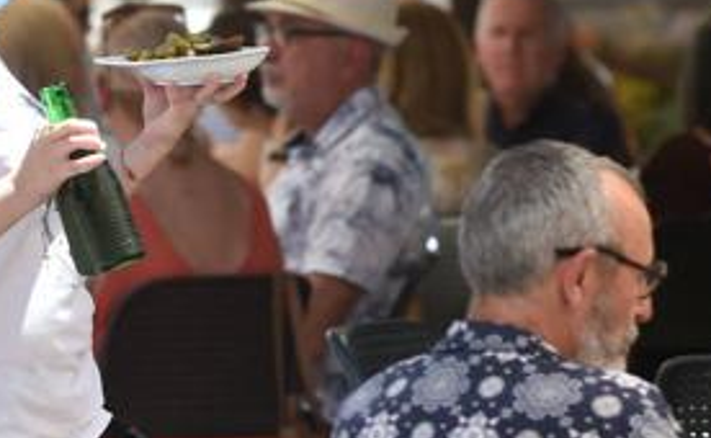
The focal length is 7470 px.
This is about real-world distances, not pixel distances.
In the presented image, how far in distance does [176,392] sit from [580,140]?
482 cm

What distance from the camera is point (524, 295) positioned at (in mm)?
8826

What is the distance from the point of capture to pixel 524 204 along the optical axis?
29.2ft

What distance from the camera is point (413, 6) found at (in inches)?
696

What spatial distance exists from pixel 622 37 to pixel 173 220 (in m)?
15.5

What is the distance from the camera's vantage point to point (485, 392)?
8.72 meters

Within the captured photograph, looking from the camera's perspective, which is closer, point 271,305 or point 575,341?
point 575,341

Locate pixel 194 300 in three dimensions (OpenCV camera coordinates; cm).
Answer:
(-29, 15, 1348)

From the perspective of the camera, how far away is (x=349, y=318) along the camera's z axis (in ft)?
49.3

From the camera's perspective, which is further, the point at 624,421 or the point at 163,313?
the point at 163,313

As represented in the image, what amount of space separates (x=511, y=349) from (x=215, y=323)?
4.82 m

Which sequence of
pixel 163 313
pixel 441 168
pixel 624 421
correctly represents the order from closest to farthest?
pixel 624 421 < pixel 163 313 < pixel 441 168

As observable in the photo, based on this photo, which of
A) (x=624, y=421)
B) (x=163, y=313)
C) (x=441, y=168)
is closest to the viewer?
(x=624, y=421)

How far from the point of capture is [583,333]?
885 cm

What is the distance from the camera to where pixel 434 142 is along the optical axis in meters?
17.6

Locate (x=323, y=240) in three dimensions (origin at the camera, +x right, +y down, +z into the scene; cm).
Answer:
(-7, 4, 1511)

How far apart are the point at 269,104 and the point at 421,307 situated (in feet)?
7.05

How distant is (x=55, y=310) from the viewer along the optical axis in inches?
365

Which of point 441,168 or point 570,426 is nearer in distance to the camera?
point 570,426

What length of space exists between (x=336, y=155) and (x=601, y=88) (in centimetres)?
372

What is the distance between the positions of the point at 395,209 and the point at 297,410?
125 centimetres

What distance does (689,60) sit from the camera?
1719 cm

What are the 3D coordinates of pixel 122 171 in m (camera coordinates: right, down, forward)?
(-0.30, -0.06, 9.70)
